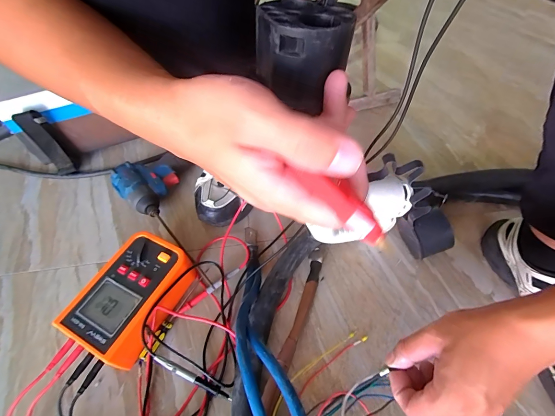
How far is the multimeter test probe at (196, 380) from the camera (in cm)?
36.0
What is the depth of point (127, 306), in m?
0.383
